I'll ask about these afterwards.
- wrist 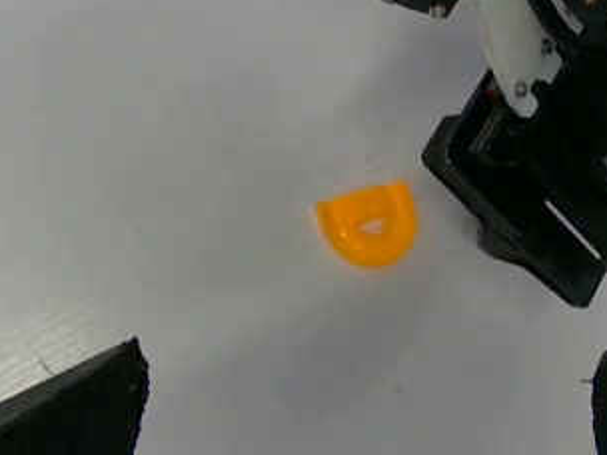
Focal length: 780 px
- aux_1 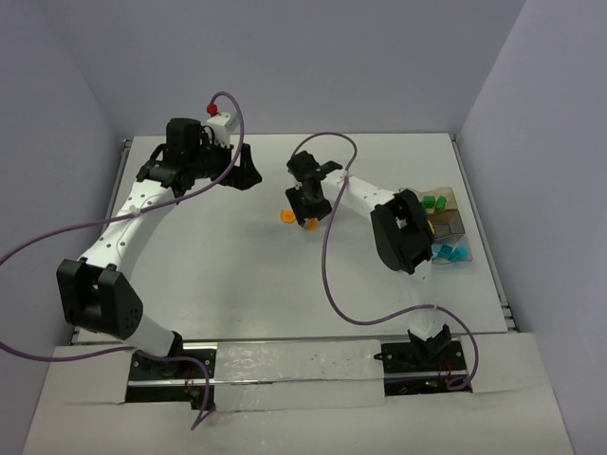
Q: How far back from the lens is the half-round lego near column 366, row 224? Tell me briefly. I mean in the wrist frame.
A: Depth: 39.1cm.
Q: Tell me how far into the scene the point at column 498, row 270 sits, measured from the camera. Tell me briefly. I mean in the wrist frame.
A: 40.6cm from the camera.
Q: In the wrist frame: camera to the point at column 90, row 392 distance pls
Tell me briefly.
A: 12.8cm or so.
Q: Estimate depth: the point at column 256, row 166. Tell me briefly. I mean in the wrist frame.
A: I'd estimate 39.3cm.
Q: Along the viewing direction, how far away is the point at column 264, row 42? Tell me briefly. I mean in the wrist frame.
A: The depth is 40.5cm.
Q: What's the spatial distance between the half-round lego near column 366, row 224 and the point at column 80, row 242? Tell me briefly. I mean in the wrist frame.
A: Close to 13.5cm.
